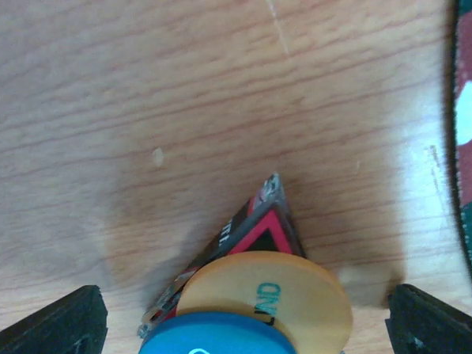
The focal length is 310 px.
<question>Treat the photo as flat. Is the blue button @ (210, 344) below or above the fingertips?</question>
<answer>below</answer>
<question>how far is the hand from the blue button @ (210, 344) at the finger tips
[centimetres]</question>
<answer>1.7</answer>
